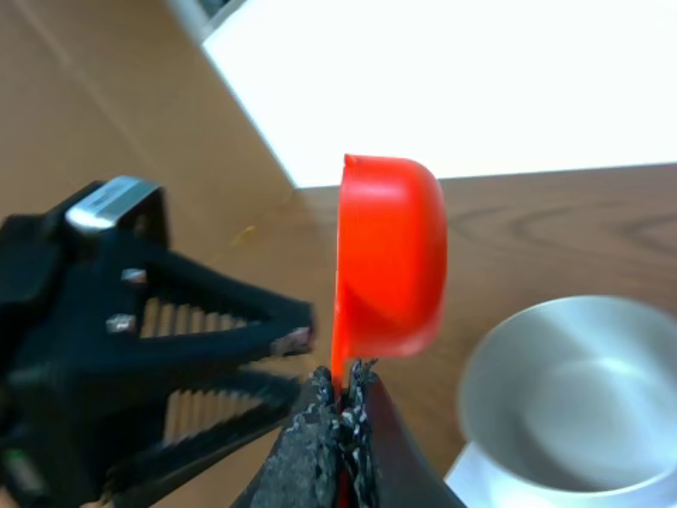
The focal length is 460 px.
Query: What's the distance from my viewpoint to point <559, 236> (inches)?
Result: 17.8 in
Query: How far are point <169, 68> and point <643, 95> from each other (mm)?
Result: 781 mm
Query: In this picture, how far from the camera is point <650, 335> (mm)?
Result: 242 mm
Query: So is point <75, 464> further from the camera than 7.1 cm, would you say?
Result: yes
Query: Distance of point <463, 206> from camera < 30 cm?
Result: no
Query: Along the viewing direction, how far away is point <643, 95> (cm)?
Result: 42.3 cm
